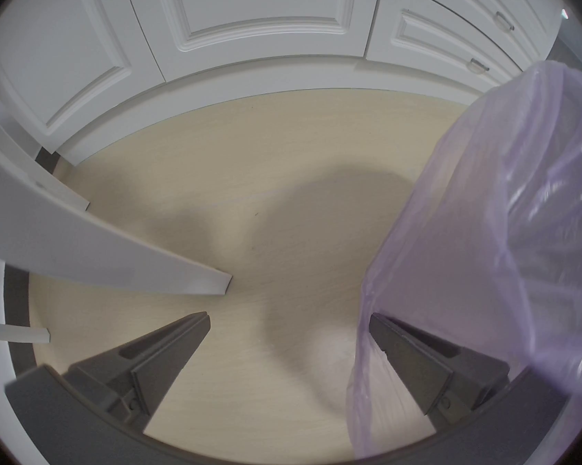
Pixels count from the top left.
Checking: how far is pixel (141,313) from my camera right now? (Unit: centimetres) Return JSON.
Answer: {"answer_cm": 18.6}
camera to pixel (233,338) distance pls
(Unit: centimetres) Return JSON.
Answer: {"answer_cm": 18.3}
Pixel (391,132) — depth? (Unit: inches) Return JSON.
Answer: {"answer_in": 11.7}
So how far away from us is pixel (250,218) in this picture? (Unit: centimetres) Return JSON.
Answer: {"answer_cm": 23.2}
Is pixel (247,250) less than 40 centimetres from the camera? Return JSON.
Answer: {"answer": true}
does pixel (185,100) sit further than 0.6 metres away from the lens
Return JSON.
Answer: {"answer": false}
